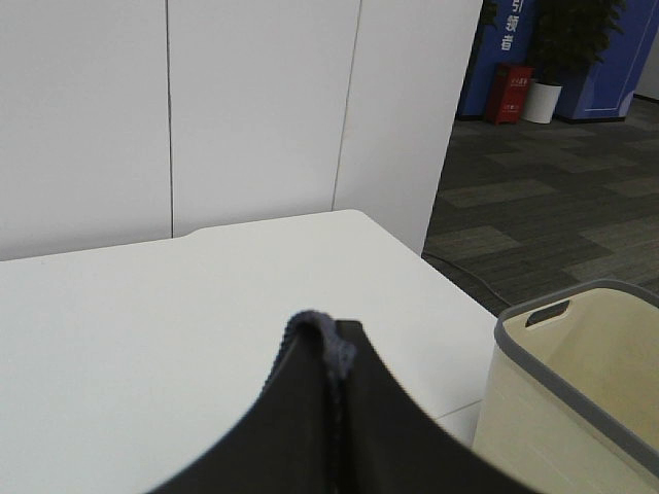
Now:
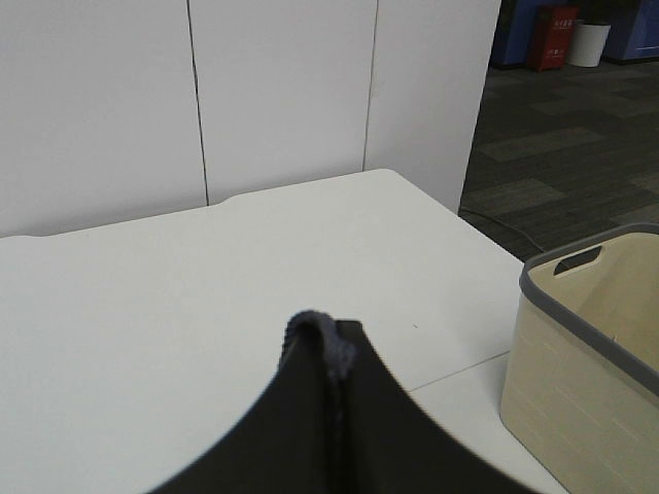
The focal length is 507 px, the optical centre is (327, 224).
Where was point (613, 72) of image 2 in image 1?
[563, 130]
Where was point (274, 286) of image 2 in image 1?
[239, 326]
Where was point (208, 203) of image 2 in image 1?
[172, 235]
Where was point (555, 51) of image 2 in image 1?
[511, 107]
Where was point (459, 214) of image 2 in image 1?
[424, 258]
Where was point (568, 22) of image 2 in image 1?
[524, 80]
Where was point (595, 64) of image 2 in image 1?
[547, 121]
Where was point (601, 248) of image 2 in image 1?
[569, 302]
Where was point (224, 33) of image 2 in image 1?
[203, 67]
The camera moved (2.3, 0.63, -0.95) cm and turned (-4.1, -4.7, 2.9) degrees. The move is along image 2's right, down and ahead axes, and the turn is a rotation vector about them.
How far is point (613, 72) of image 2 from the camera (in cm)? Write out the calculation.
In image 1: (563, 130)
Lens distortion: small
Without the rotation = (563, 130) rotated by (4.1, 4.7, -2.9) degrees = (614, 73)
Shift in x = 614 - 613 = 1 px, too small to triangulate
Depth ~ 503.6 cm
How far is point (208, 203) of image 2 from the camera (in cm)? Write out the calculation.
In image 1: (172, 235)
Lens distortion: small
Without the rotation = (172, 235) rotated by (4.1, 4.7, -2.9) degrees = (216, 205)
Shift in x = 216 - 208 = 8 px, too small to triangulate
Depth ~ 113.5 cm
